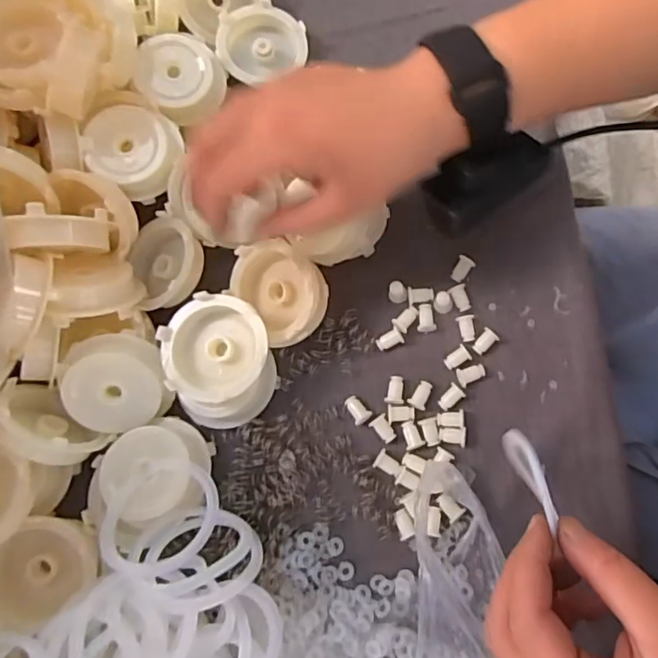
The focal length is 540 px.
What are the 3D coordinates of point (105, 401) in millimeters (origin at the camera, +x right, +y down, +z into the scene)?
(-117, 39, 330)

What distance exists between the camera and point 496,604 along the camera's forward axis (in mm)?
219

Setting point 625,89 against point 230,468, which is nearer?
point 625,89

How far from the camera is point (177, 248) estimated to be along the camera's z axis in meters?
0.363

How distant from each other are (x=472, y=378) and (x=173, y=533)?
18.3cm

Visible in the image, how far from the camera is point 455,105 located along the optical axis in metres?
0.240

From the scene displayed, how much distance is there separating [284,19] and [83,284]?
221 millimetres

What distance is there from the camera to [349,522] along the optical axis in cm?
31.8

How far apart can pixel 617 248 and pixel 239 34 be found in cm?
33.9

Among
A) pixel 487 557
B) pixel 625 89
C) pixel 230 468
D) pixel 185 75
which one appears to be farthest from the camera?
pixel 185 75

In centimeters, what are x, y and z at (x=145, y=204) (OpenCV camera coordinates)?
(-10.8, -7.8, 36.4)

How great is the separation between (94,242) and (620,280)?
38.2 centimetres

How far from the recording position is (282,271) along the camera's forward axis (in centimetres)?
33.5

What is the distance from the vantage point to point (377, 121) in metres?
0.242

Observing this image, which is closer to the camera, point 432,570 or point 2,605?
point 432,570

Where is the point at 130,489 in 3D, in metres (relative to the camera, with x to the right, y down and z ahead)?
(-0.100, 0.085, 0.318)

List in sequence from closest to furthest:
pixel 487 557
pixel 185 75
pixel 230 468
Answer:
pixel 487 557, pixel 230 468, pixel 185 75

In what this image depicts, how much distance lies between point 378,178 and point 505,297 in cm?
12.8

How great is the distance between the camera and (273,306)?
0.338 metres

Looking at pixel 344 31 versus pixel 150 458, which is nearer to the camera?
pixel 150 458

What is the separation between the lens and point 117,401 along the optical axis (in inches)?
13.12

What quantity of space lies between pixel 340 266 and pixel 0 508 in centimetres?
21.7

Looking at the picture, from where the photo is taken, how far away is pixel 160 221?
1.187 ft
